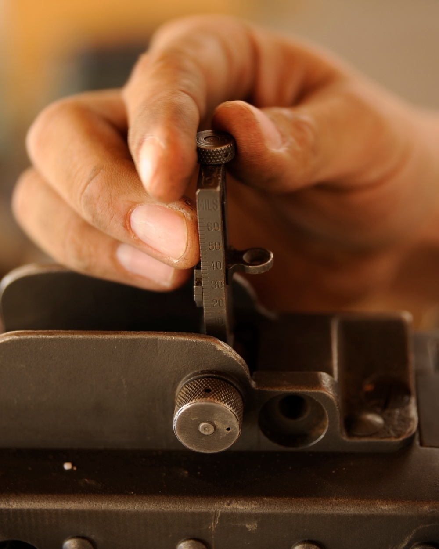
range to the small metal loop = 23.6 centimeters
